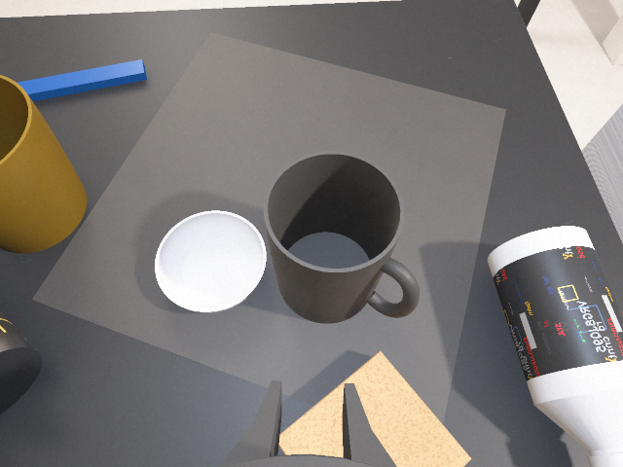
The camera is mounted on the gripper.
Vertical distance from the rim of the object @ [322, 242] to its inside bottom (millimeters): 100
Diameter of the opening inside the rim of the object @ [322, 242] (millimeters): 77
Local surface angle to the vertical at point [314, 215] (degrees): 2
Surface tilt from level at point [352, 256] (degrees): 0
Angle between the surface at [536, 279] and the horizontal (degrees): 42
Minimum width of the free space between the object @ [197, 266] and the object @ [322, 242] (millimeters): 7
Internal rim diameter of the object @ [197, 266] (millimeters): 78
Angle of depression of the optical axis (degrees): 63
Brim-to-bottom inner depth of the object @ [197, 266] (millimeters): 19
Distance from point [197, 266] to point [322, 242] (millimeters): 101
